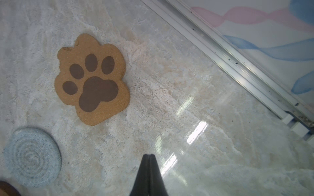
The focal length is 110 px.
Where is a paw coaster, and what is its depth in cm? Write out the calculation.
Position in the image: (92, 79)
Endpoints: (58, 95), (124, 60)
Apparent size = √((124 − 58)² + (95 − 60)²) = 75 px
Real size ≈ 11.7 cm
Depth = focal length × real size ÷ apparent size = 110 × 11.7 ÷ 75 = 17.2 cm
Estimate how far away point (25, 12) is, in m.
0.172
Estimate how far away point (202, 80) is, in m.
0.156
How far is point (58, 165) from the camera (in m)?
0.188
